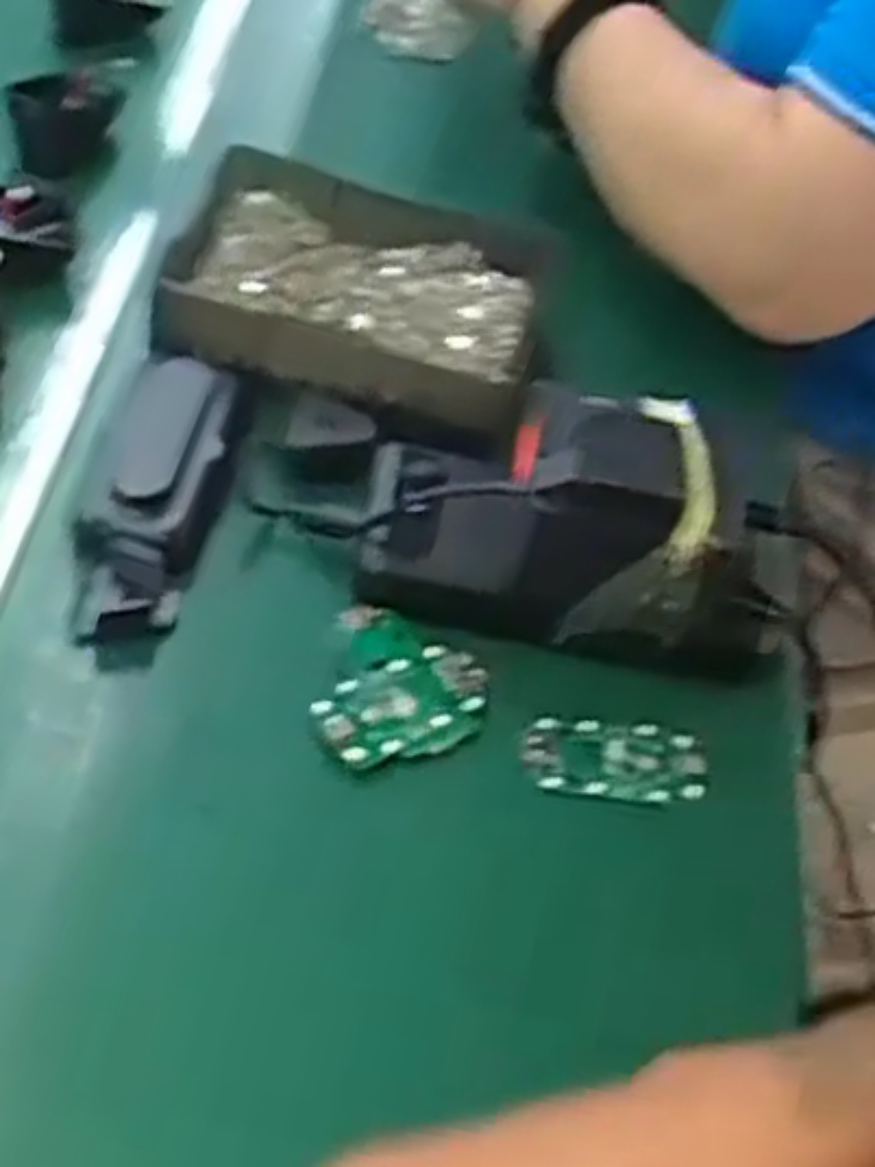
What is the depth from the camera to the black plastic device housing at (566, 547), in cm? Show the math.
Edges: (360, 538), (780, 609)
Physical size parallel to the image plane ≈ 16.0 cm
Size in the image = √((780 - 360)² + (609 - 538)²) = 426 px
Focal length ≈ 1440 px
Depth = focal length × physical size / size in the image = 1440 × 16.0 / 426 = 54.1 cm
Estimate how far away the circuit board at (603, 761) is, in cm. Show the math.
Edges: (520, 754), (709, 769)
Physical size parallel to the image plane ≈ 6.8 cm
Size in the image = √((709 - 520)² + (769 - 754)²) = 190 px
Depth = focal length × physical size / size in the image = 1440 × 6.8 / 190 = 51.5 cm
